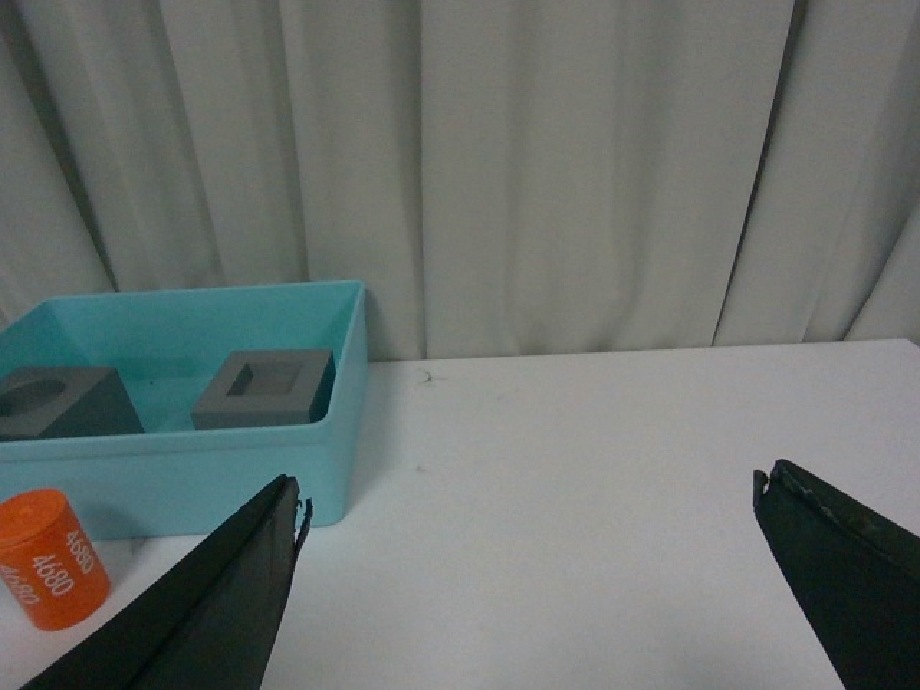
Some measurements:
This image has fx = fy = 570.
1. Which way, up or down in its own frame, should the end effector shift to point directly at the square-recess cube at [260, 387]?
down
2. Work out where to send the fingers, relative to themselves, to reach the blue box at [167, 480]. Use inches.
left 8.3 in, then down 7.9 in, then forward 8.5 in
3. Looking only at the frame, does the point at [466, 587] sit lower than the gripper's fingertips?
yes
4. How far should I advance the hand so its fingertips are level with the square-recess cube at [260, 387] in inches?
roughly 12.3 in
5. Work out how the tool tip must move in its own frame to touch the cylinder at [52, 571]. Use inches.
left 10.0 in, then down 8.5 in, then forward 6.0 in
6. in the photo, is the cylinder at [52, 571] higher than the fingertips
no
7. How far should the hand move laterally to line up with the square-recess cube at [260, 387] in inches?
left 6.8 in
